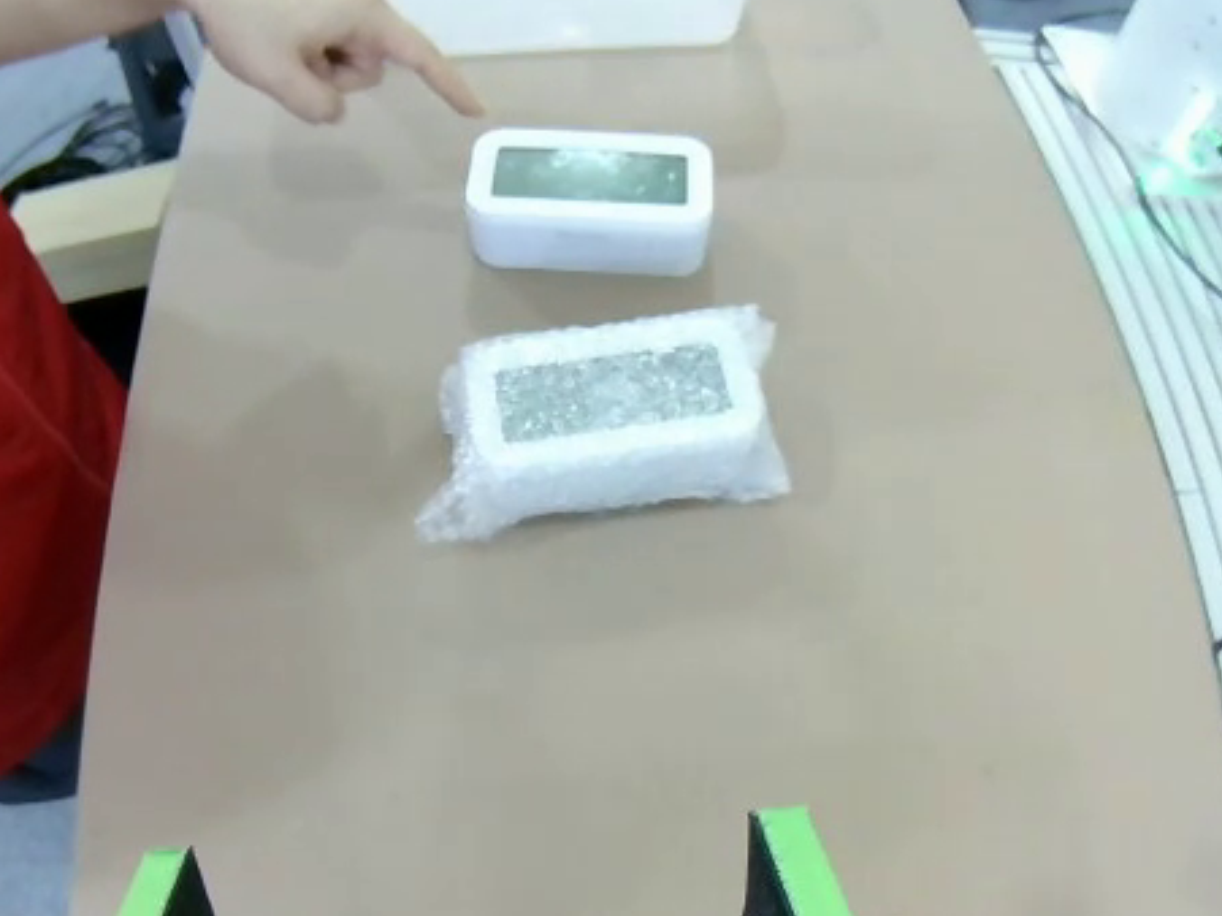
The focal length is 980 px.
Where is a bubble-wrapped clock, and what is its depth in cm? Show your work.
Pixel: (619, 413)
Edges: (453, 442), (765, 401)
Apparent size = √((765 − 453)² + (442 − 401)²) = 315 px
True size ≈ 14.8 cm
Depth = focal length × true size ÷ apparent size = 980 × 14.8 ÷ 315 = 46.0 cm
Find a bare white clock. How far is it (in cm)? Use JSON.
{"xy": [592, 199], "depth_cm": 51.0}
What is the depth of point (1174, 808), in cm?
39.7
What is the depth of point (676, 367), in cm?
45.5
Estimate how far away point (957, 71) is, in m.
0.590
